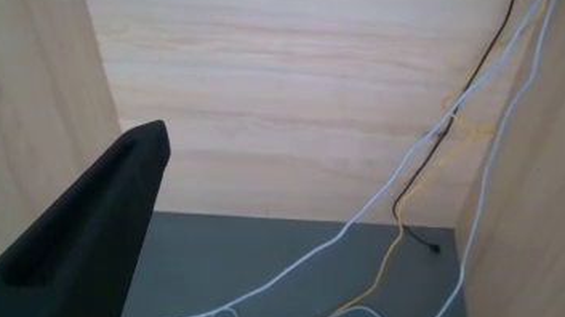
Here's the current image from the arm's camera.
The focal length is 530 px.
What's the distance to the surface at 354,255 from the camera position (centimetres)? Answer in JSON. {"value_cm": 122.0}
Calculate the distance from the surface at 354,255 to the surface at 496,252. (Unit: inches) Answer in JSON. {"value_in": 13.2}
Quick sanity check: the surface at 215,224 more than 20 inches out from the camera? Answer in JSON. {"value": true}
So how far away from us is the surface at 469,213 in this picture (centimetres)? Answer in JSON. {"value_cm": 115.2}
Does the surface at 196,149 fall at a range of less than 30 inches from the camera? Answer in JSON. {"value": false}
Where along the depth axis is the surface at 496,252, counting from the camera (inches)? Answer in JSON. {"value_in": 39.0}
